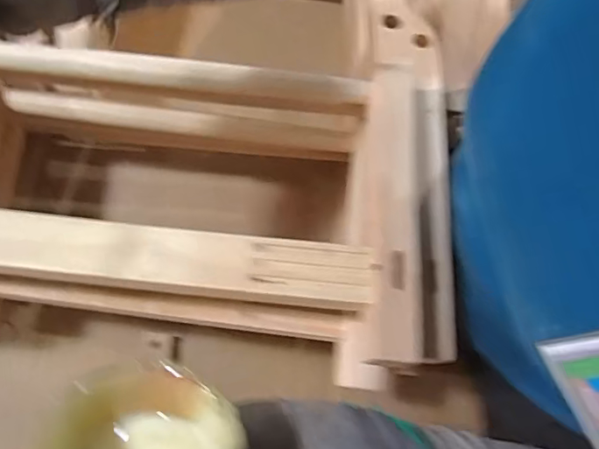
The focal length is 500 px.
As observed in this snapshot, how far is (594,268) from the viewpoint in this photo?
9.31 inches

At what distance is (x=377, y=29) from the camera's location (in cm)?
48.1

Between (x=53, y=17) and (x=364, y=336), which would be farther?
(x=364, y=336)

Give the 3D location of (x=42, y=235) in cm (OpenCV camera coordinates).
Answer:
(-19.2, 0.9, 35.1)

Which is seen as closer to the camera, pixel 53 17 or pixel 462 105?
pixel 53 17

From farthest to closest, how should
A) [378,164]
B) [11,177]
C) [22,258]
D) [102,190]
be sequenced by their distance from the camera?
[102,190], [11,177], [378,164], [22,258]

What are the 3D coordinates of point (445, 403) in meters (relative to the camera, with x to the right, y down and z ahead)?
(0.152, 0.191, 0.568)

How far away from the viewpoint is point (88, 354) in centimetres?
52.2

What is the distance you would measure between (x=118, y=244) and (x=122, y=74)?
15.1 cm

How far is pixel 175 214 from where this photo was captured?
1.909 feet

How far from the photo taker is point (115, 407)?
21.2 cm

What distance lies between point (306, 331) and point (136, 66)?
0.878 ft

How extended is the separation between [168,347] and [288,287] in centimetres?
22.3

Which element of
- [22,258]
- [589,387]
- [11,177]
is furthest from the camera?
[11,177]

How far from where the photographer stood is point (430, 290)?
1.375 feet

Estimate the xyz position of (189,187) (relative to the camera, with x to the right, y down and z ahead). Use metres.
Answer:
(-0.135, -0.045, 0.595)

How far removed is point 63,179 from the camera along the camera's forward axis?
571 mm

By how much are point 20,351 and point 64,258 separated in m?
0.244

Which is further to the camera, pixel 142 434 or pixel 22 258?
pixel 22 258

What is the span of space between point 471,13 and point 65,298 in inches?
18.44

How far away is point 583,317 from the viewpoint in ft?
0.782

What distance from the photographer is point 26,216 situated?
14.16 inches

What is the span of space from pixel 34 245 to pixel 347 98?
28.1 centimetres
